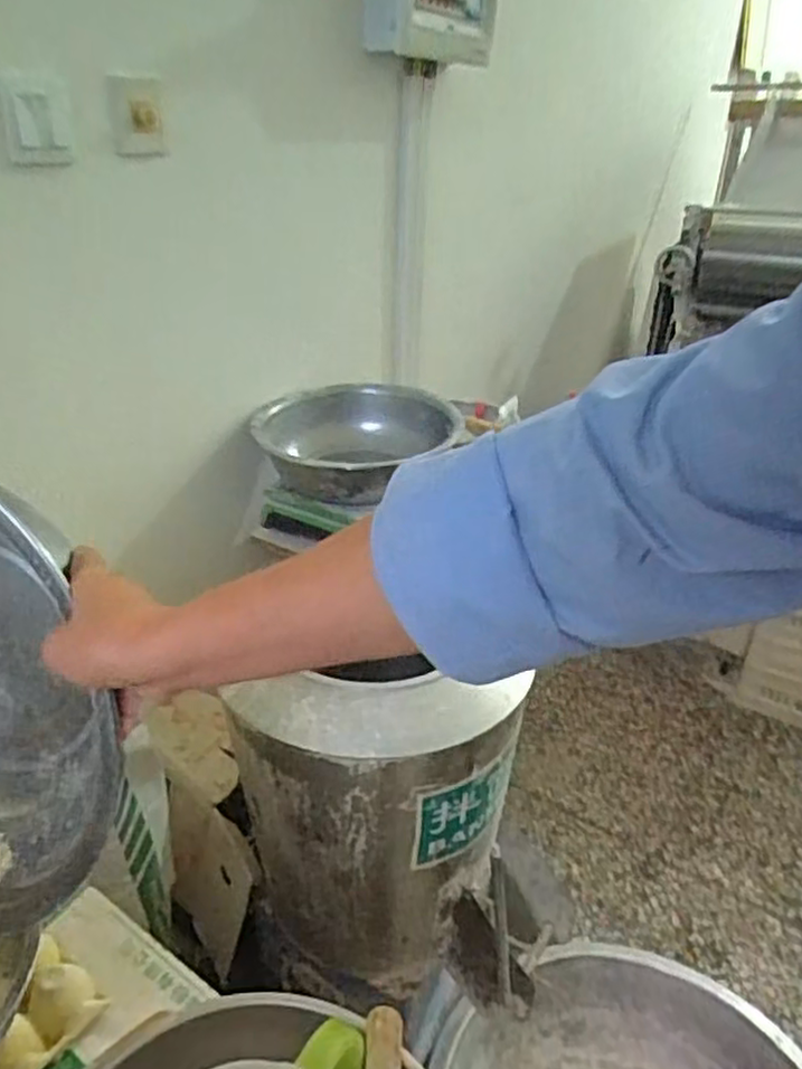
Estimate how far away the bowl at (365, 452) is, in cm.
123.9
